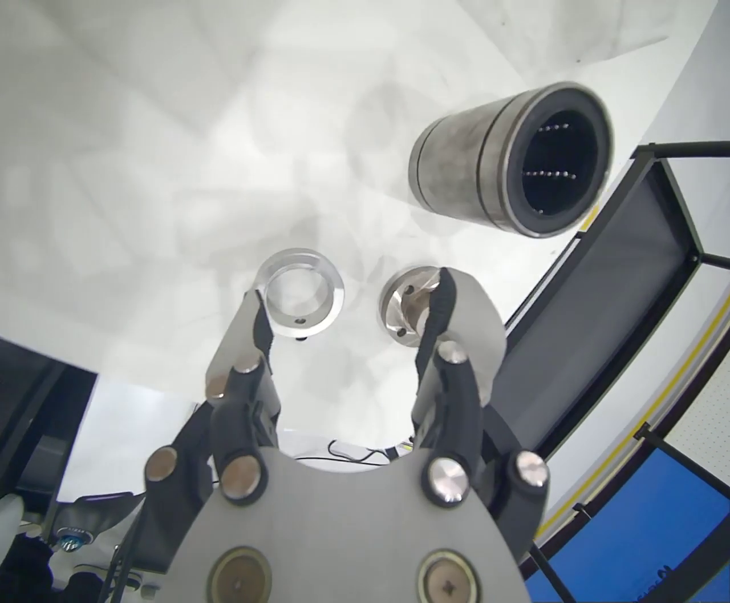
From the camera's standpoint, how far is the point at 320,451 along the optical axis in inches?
40.00

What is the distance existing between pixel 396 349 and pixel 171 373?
143 mm

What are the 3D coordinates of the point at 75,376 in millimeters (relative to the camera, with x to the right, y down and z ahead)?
(-438, 133, 398)

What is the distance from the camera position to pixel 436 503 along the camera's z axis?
0.05m

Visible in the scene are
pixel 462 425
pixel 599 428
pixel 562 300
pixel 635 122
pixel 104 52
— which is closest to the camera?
pixel 462 425

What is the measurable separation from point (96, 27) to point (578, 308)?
71.8cm

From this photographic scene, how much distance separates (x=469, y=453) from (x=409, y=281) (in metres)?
0.12

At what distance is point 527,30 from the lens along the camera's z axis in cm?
13.4

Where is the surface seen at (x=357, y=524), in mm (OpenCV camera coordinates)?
(1, 46, 51)

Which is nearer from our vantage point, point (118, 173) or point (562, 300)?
point (118, 173)

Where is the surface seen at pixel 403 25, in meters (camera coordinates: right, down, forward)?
(0.023, -0.127, 0.121)

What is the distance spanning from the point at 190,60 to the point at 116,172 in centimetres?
6.0

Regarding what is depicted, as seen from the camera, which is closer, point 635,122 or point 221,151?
point 221,151

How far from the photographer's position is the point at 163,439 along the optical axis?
47.3 centimetres

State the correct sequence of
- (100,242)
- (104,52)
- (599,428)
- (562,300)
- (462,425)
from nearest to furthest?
1. (462,425)
2. (104,52)
3. (100,242)
4. (562,300)
5. (599,428)

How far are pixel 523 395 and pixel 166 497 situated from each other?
68.6 cm

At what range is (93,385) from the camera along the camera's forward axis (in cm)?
38.3

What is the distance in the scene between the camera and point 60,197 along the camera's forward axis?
11.5 centimetres

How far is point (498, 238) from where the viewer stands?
179 mm

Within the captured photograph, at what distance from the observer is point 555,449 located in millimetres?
663

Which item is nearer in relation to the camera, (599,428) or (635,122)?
(635,122)

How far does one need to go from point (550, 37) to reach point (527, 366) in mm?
562

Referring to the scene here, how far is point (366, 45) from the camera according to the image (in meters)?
0.12
